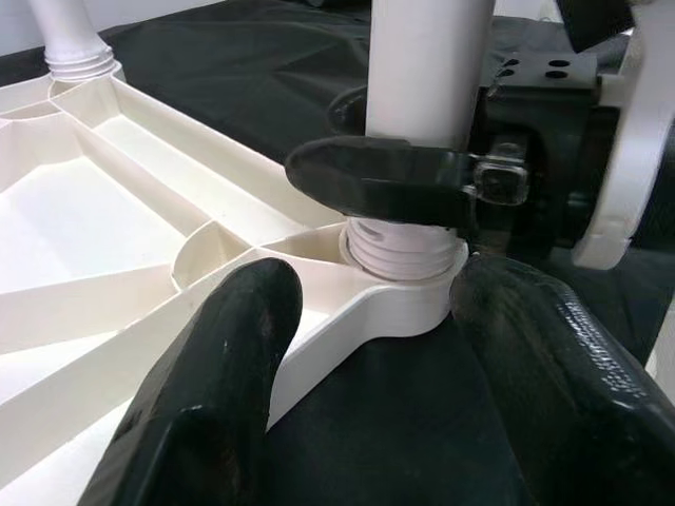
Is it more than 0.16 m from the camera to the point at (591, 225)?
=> no
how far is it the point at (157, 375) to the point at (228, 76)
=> 0.388 m
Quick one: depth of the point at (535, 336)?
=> 0.067 m
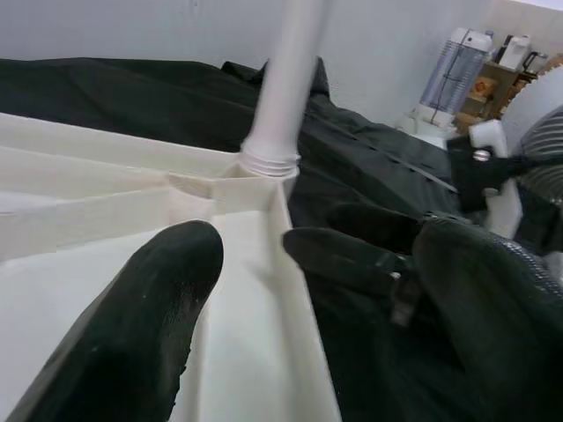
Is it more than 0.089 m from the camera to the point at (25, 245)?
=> yes
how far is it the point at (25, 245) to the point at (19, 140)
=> 0.091 m
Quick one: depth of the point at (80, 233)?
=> 0.192 m
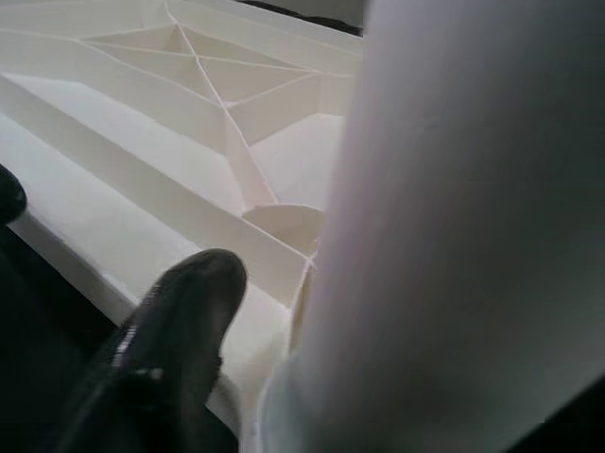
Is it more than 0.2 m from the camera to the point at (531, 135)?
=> no
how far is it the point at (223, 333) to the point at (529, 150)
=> 0.076 m
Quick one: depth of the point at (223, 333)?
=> 0.077 m
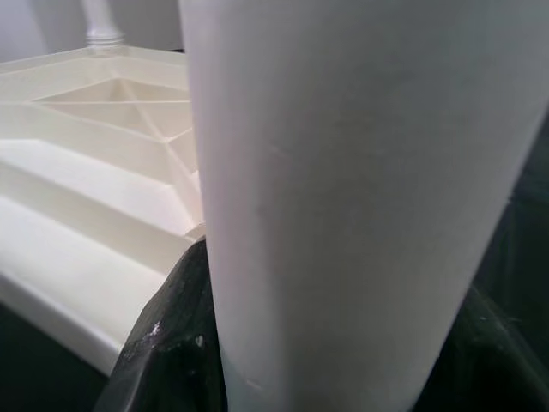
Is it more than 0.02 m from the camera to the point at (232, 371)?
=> yes
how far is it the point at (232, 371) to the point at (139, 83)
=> 0.362 m
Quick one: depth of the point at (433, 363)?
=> 0.058 m
